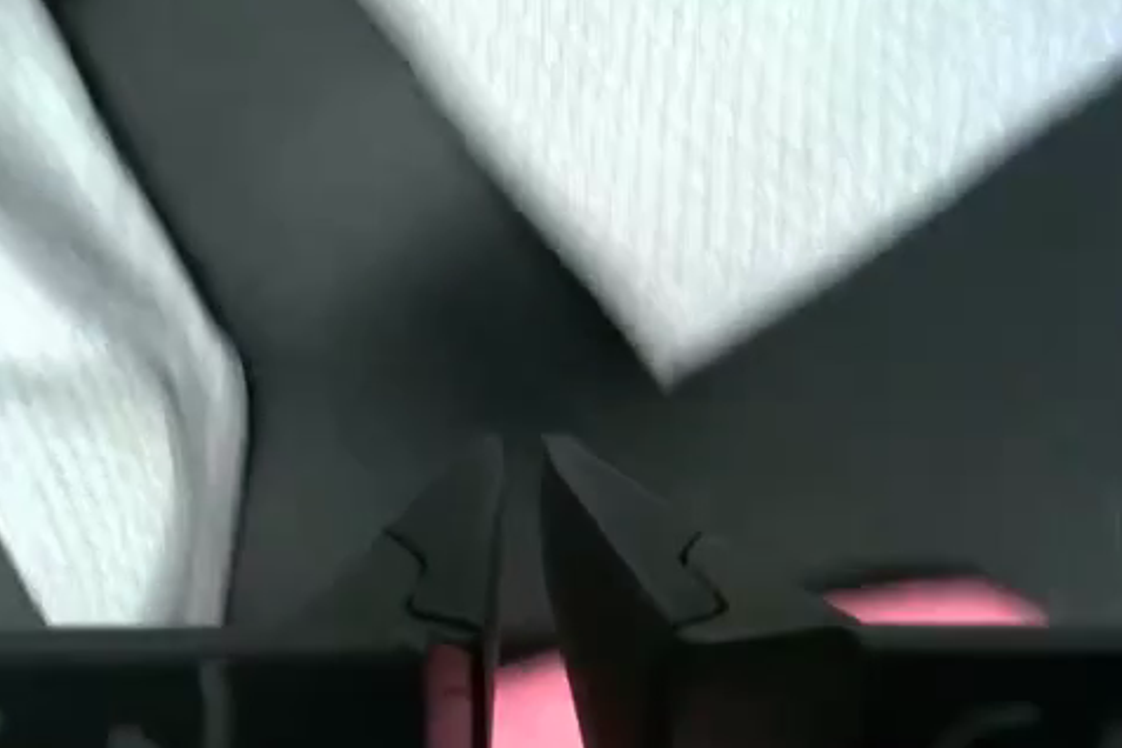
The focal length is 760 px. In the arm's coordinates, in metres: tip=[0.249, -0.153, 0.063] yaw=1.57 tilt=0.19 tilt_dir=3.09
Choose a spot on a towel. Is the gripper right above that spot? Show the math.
Towel: pixel (895, 603)
Where the gripper would land: (494, 377)
Error right in the picture ≈ 0.091 m
Error up in the picture ≈ -0.051 m
Picture right, in the arm's axes = (cos(yaw), sin(yaw)) = (cos(1.57), sin(1.57)) = (0.001, 1.000)
Picture up, in the arm's axes = (-sin(yaw), cos(yaw)) = (-1.000, 0.001)
Move = error right × picture right + error up × picture up = 0.091 × (0.001, 1.000) + (-0.051) × (-1.000, 0.001) = (0.051, 0.091) m
Goal = tip + move = (0.249, -0.153) + (0.051, 0.091) = (0.300, -0.062) m
Length of the move = √(0.051² + 0.091²) = 0.104 m
Lined up (within 0.02 m)? 0.104 ≥ 0.02, so no
